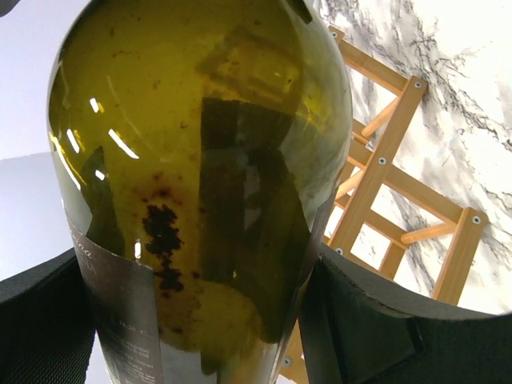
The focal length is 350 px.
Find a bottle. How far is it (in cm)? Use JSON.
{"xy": [201, 115], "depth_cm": 6.1}
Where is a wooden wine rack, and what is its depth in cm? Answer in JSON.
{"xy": [465, 220], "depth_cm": 32.8}
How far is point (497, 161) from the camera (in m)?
0.310
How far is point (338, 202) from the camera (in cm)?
34.7
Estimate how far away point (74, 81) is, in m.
0.066
